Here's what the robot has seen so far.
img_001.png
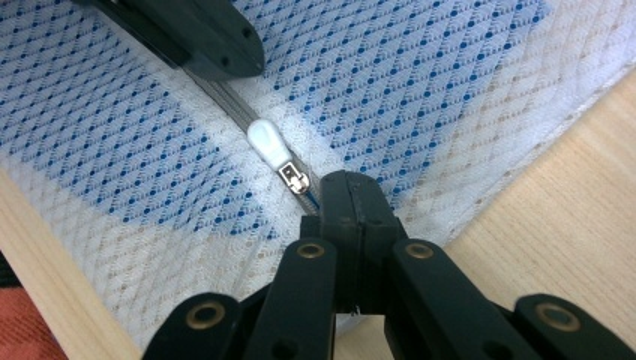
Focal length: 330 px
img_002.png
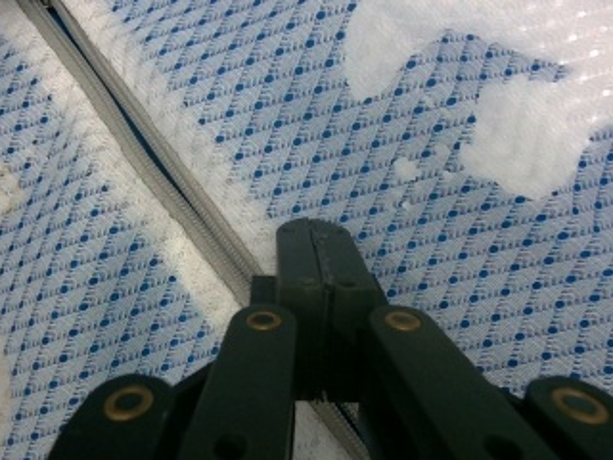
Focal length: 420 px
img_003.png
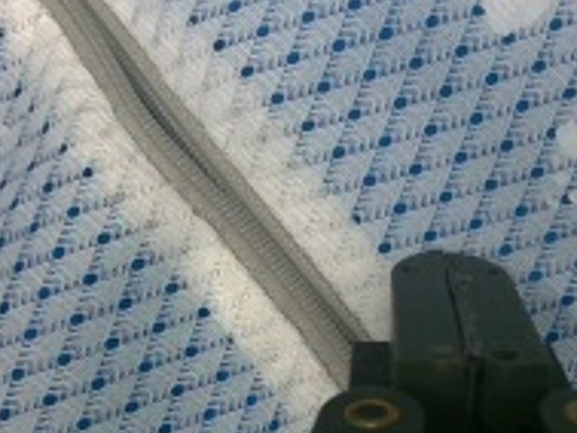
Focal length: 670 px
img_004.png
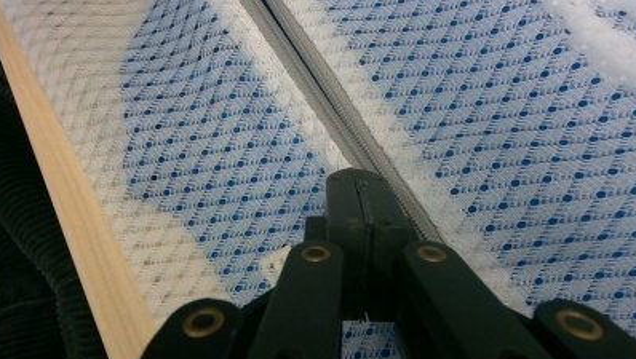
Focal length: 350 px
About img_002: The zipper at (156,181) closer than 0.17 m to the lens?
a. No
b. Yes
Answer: b. Yes
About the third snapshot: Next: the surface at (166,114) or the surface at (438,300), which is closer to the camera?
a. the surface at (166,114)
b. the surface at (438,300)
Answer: b. the surface at (438,300)
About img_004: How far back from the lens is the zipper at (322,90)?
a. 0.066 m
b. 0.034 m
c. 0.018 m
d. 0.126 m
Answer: d. 0.126 m
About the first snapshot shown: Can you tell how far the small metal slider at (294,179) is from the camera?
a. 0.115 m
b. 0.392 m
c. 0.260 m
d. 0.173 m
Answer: a. 0.115 m
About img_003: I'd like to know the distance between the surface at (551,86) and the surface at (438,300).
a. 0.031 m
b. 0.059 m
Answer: b. 0.059 m
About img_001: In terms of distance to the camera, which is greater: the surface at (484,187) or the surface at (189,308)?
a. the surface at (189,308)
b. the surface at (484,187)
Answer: b. the surface at (484,187)
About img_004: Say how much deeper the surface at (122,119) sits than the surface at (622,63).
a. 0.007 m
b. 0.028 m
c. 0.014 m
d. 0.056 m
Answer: b. 0.028 m
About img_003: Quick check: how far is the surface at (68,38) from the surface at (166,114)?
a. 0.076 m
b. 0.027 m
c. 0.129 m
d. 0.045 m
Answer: b. 0.027 m
